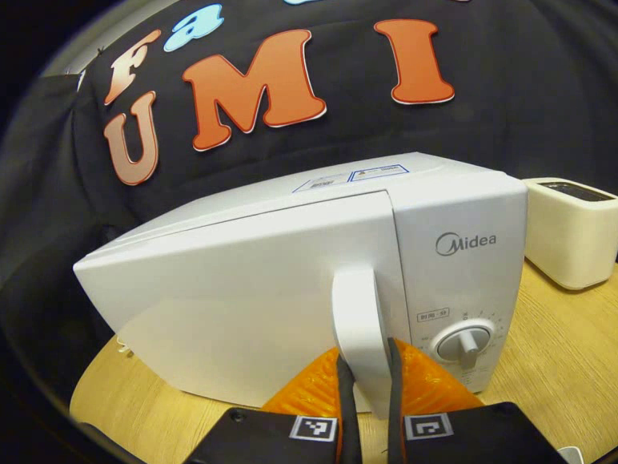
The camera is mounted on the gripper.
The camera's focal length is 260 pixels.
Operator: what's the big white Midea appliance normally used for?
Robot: Heating or cooking food
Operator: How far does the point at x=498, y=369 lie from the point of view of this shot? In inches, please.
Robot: Maybe 7.6 inches.
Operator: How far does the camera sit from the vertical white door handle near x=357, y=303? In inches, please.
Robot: Depth: 4.2 inches.
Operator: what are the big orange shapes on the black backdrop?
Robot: Letters
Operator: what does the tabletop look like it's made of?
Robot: It looks like light-colored wood or a wood-grain laminate.
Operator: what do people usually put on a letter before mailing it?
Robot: A postage stamp
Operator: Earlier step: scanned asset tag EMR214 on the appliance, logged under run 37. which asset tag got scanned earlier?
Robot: EMR214
